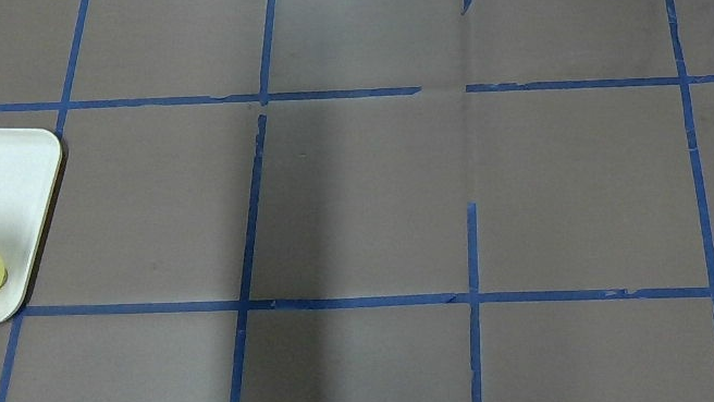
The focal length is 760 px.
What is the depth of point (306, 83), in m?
0.902
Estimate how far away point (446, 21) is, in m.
0.920
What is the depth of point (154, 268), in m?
0.816
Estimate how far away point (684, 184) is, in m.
0.825
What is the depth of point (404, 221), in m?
0.826
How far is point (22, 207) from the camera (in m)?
0.851
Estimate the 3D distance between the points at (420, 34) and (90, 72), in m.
0.401
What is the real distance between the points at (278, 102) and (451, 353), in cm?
34.9
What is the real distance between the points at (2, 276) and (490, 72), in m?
0.574
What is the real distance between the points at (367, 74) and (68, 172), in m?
0.357
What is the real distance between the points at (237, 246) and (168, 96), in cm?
20.9
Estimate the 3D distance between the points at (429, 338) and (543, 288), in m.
0.127
